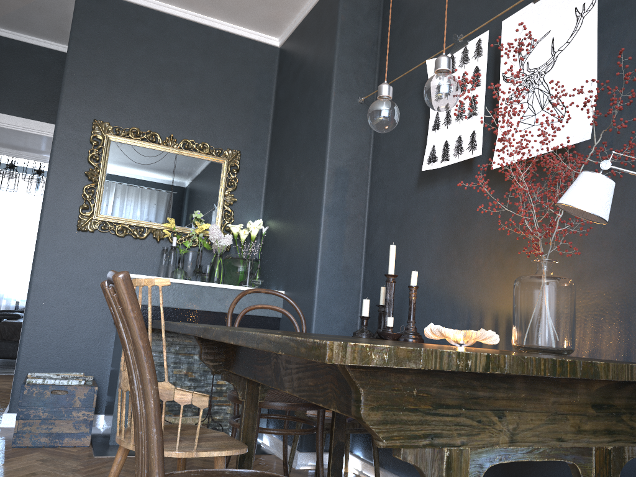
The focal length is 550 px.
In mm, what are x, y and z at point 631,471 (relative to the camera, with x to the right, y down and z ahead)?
(924, 658, 1620)

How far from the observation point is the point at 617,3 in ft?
6.22

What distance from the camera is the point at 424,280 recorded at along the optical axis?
8.84ft

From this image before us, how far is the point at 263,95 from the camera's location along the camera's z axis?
431cm

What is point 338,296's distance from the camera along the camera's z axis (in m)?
3.18

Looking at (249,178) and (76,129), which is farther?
(249,178)

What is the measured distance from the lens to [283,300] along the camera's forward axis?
3561 mm

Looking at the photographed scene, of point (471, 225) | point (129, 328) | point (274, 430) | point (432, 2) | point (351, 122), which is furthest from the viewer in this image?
point (351, 122)

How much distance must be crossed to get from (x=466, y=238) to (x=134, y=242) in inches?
92.5

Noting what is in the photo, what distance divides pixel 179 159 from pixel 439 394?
3.32 m

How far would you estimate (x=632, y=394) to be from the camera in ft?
4.05

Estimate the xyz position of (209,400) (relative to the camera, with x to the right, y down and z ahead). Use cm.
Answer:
(-76, 108, 386)

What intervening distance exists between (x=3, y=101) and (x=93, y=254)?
6.22 feet

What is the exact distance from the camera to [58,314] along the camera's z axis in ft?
11.7

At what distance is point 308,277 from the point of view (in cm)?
324

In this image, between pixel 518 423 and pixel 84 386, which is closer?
pixel 518 423

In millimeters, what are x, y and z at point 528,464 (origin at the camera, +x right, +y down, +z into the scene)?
(751, 777, 1967)

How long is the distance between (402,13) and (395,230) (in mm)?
1324

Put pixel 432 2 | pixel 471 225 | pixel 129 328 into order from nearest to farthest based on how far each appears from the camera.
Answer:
pixel 129 328, pixel 471 225, pixel 432 2

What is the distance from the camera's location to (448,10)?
2834 millimetres

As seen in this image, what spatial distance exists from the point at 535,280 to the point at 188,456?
112 centimetres

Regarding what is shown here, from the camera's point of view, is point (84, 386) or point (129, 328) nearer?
point (129, 328)

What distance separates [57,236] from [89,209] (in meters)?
0.27
